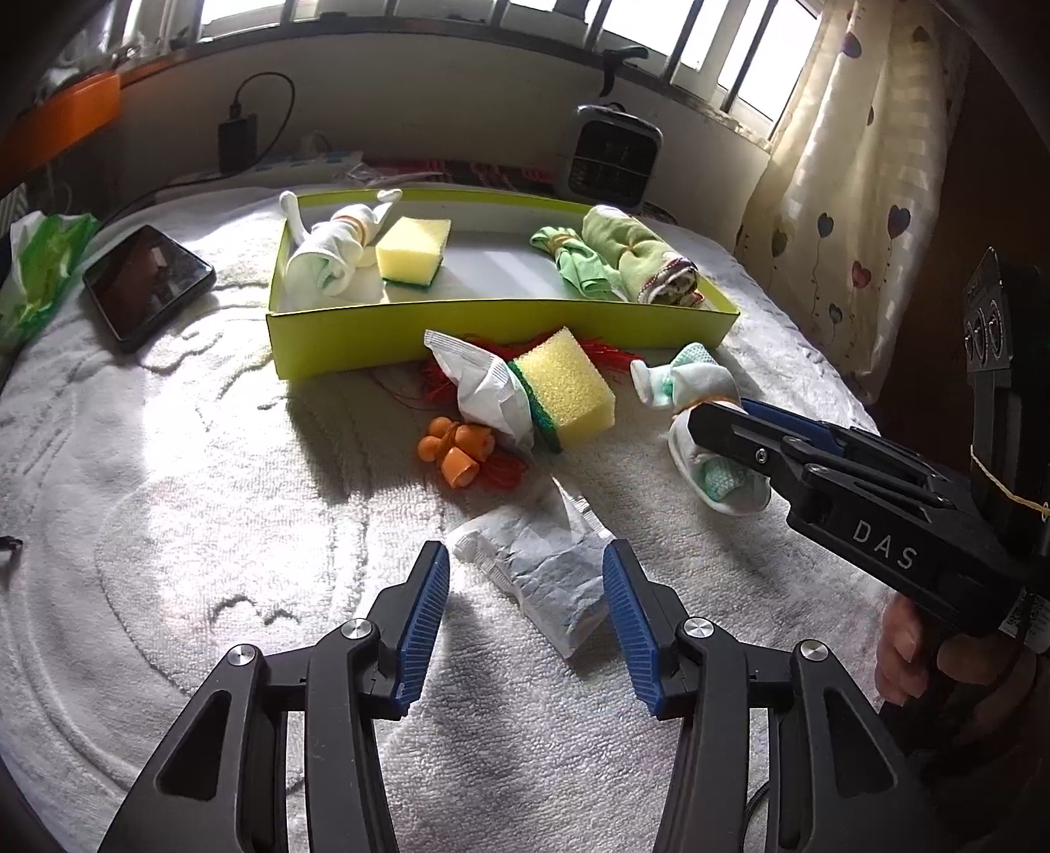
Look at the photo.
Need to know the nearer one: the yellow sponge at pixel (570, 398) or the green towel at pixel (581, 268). the yellow sponge
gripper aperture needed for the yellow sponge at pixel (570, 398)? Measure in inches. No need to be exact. 1 inch
